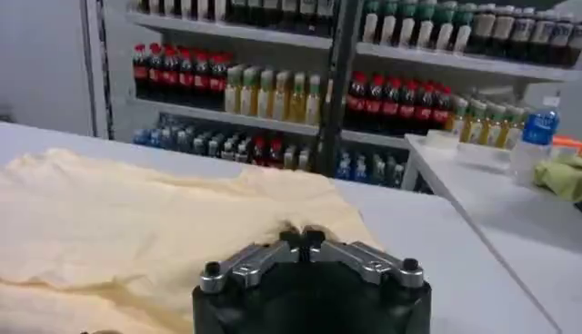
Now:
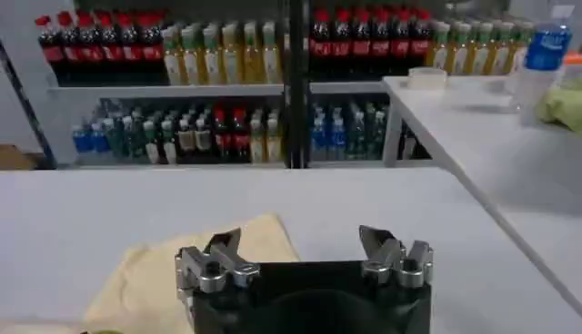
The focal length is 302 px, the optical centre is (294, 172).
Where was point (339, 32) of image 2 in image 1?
[373, 93]
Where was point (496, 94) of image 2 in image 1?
[500, 161]
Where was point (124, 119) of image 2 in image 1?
[179, 133]
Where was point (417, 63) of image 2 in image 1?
[436, 128]
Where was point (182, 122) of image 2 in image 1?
[226, 144]
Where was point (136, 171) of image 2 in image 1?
[212, 159]
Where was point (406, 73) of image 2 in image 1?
[425, 134]
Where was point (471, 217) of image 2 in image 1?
[456, 227]
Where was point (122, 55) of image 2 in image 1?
[192, 82]
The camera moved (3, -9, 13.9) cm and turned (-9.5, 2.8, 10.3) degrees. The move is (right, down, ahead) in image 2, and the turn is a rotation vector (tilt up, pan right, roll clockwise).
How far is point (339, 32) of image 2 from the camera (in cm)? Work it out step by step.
In image 1: (373, 93)
Lens distortion: small
With the camera's turn undone = (373, 93) rotated by (9.5, -2.8, -10.3) degrees = (341, 25)
Parallax in y = 25 - 32 = -7 px, too small to triangulate
Depth by eye ≈ 106.3 cm
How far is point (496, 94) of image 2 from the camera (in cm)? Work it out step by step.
In image 1: (500, 161)
Lens distortion: small
With the camera's turn undone = (500, 161) rotated by (9.5, -2.8, -10.3) degrees = (475, 76)
Parallax in x = 475 - 496 = -21 px
Pixels from centre = 475 - 294 = 181 px
Depth = (focal length × move right - pixels from centre × move ahead) / parallax = (302 × 3 - 181 × 13.9) / (-21) = (906 - 2515.9) / (-21) = -1609.9 / (-21) = 76.7 cm
